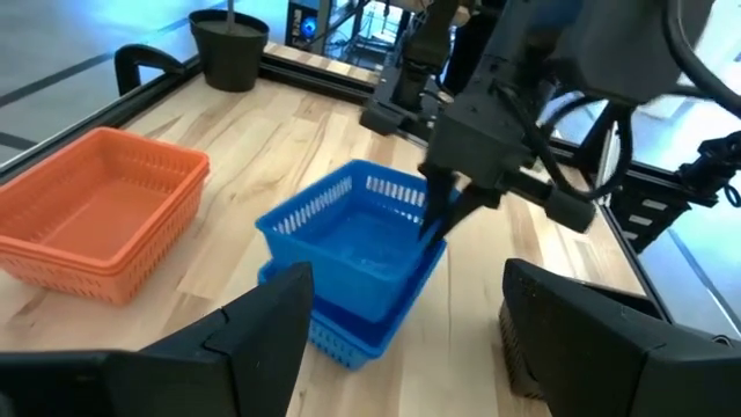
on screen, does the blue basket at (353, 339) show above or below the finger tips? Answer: below
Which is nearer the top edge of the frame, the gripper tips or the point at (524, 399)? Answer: the gripper tips
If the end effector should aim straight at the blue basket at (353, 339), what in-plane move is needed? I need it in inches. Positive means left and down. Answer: 1.0, 4.9
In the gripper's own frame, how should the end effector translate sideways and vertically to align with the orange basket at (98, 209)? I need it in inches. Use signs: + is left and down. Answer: 11.0, 2.6
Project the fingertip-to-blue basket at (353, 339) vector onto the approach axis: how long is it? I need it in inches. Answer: 5.0
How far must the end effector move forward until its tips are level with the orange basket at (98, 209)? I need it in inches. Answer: 9.7
